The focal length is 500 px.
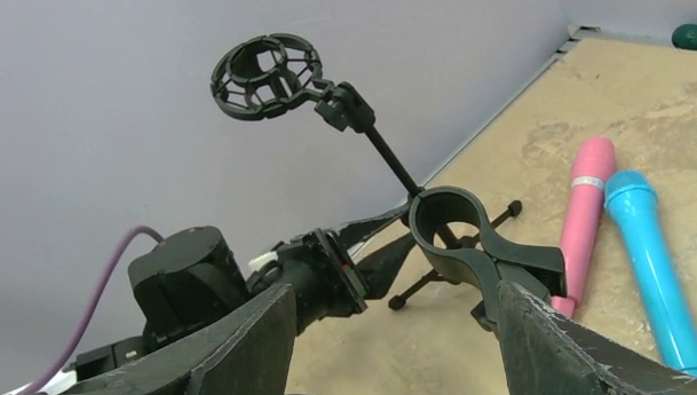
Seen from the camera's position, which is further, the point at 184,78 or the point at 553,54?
the point at 553,54

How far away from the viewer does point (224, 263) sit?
350 millimetres

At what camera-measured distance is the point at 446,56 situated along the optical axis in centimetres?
73.1

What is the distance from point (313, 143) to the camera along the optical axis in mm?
693

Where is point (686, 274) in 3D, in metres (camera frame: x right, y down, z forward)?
(0.307, 0.069, 0.418)

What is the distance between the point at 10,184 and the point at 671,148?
717 millimetres

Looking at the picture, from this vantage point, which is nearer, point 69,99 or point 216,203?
point 69,99

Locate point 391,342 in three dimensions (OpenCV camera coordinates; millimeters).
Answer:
(51, 167, 559)

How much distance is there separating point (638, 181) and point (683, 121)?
0.447ft

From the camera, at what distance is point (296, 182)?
2.307 ft

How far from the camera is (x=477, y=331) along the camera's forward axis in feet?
1.66

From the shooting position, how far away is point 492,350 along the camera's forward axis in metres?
0.48

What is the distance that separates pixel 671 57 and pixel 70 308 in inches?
32.26

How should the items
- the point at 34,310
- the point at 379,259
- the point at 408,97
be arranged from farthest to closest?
1. the point at 408,97
2. the point at 34,310
3. the point at 379,259

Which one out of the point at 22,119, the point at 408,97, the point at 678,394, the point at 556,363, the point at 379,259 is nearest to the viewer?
the point at 678,394

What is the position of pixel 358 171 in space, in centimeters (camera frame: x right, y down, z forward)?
(1.7, -3.8, 73.8)

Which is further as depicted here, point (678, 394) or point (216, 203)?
point (216, 203)

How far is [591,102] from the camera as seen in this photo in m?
0.64

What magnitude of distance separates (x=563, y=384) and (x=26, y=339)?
70.1 cm

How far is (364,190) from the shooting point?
29.58 inches

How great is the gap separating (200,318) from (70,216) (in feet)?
1.09

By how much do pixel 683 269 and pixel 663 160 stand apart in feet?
0.48

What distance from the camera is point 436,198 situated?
11.74 inches
